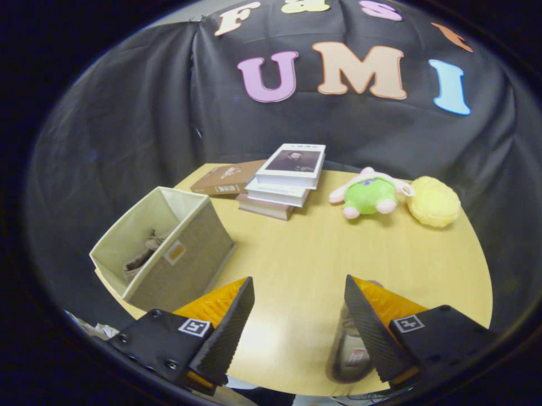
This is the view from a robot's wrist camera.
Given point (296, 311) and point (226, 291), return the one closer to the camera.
Point (226, 291).

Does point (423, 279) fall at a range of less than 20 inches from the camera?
Yes.

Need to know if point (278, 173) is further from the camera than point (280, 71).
No.

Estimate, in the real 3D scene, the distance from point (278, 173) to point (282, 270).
Roughly 11.2 inches.

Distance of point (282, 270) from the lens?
Roughly 14.5 inches.

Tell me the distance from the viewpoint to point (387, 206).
Roughly 14.7 inches.

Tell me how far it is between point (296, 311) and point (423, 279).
Roughly 11.1 inches.

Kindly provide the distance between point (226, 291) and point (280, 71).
Roughly 35.4 inches.

